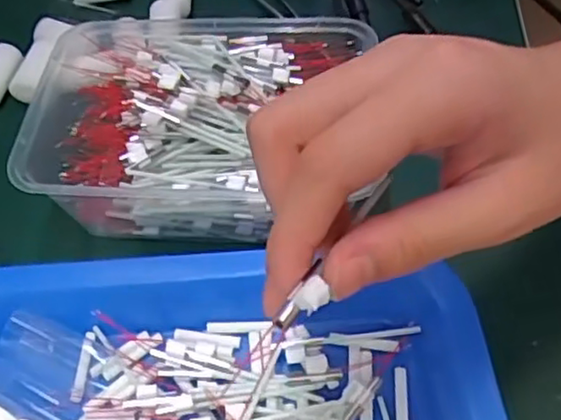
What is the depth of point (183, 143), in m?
0.314
